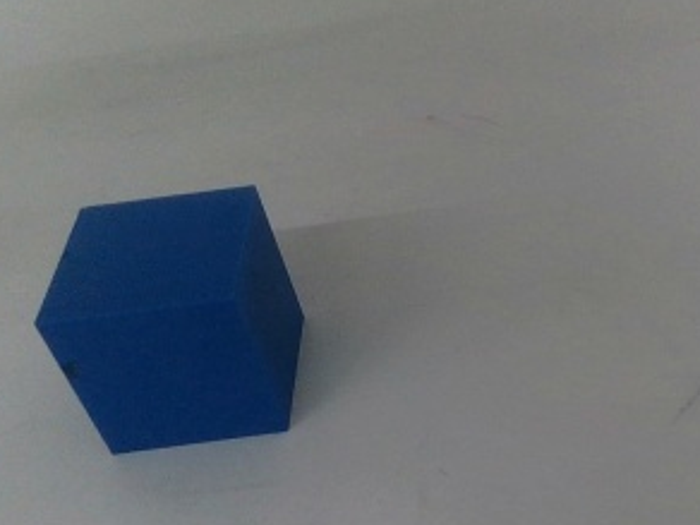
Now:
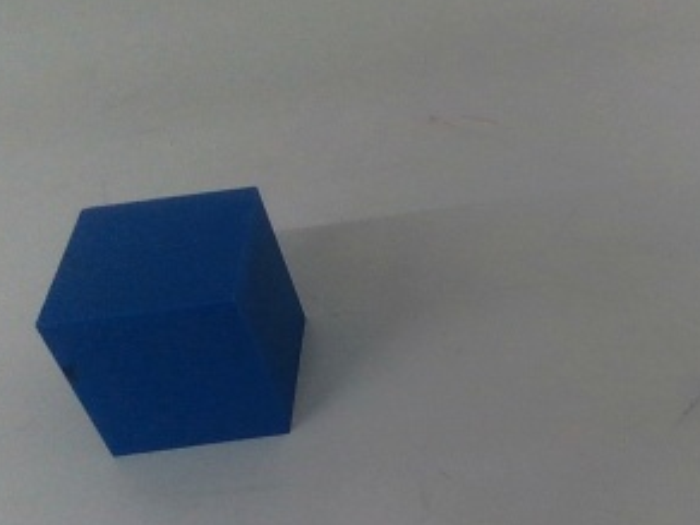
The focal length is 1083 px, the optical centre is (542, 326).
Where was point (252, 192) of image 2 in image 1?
[251, 191]
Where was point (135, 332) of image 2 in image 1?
[134, 329]
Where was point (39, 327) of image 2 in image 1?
[38, 325]
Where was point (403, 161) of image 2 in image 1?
[402, 161]
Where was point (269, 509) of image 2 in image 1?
[268, 507]
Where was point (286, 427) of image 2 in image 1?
[285, 425]
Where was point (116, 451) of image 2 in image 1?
[115, 449]
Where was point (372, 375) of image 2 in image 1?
[372, 373]
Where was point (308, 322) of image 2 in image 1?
[306, 320]
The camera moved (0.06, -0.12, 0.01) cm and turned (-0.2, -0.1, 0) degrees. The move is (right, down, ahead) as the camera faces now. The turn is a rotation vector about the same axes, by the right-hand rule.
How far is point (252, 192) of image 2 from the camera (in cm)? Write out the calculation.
In image 1: (251, 191)
Lens distortion: small
Without the rotation = (251, 191) rotated by (0.2, 0.1, 0) degrees = (253, 187)
Parallax in y = 187 - 192 = -5 px, too small to triangulate
Estimated depth ≈ 30.5 cm
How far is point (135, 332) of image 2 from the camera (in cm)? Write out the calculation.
In image 1: (134, 329)
Lens distortion: small
Without the rotation = (134, 329) rotated by (0.2, 0.1, 0) degrees = (136, 325)
Parallax in y = 325 - 332 = -7 px, too small to triangulate
Estimated depth ≈ 27.6 cm
